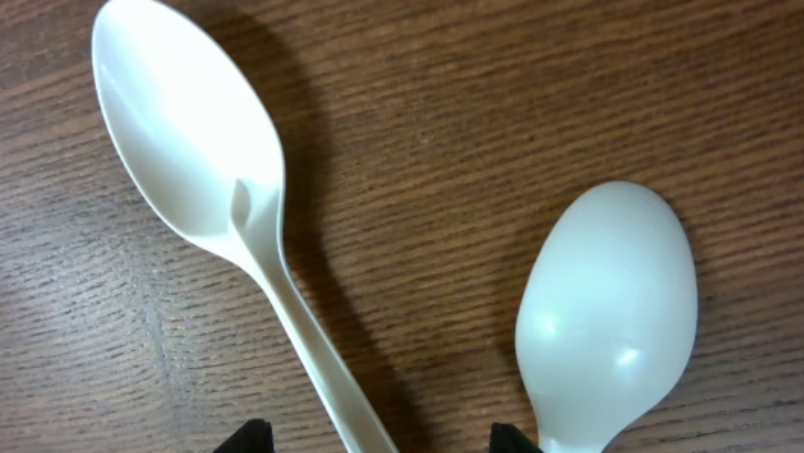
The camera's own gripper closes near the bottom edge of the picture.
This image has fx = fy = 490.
In the wrist cam view, is the spoon near (608,306) up or down from where the gripper points, and by how much?
(A) up 0.9 inches (B) down 0.9 inches
A
Which way is the spoon near (608,306), left or right of the gripper jaws?
(A) left (B) right
B
How far must you still advance to be level with the spoon near (608,306)?
(A) 1.0 inches (B) 0.5 inches
B
